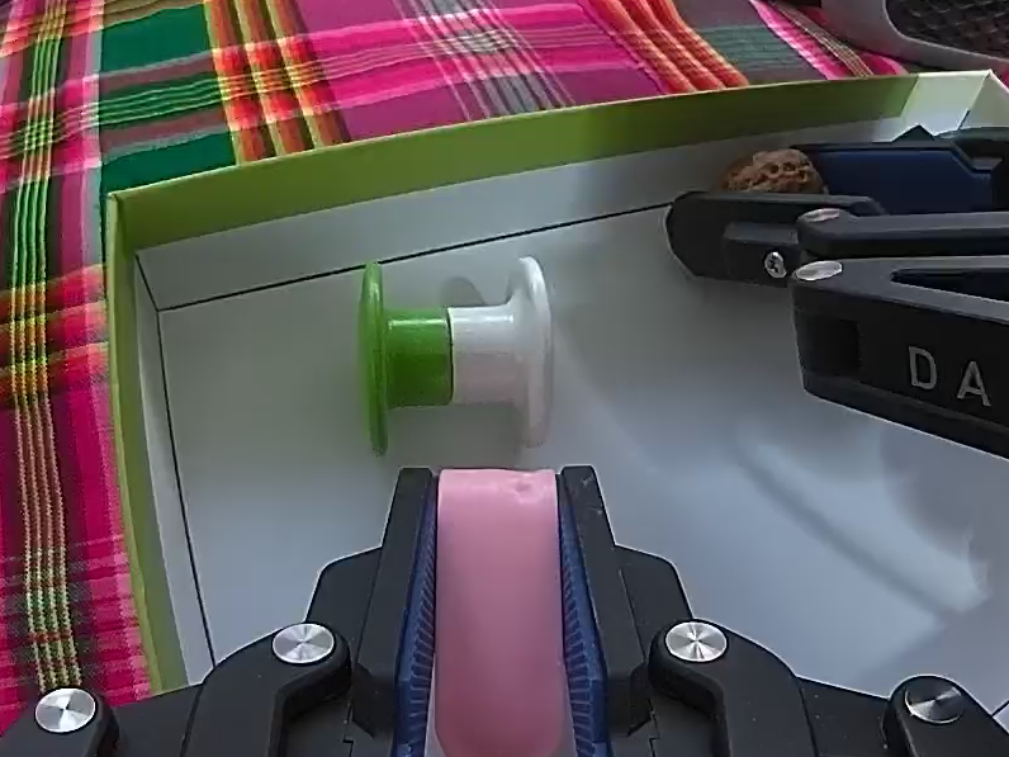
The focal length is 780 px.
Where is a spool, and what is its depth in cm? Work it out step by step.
Position in the image: (420, 354)
Opposite edges: (362, 360), (551, 352)
Size in pixels = √((551 - 362)² + (360 - 352)²) = 189 px
Actual size ≈ 3.0 cm
Depth = focal length · actual size / size in pixels = 780 · 3.0 / 189 = 12.4 cm
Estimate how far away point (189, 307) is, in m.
0.156
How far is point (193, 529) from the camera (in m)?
0.126
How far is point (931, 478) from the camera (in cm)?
14.8
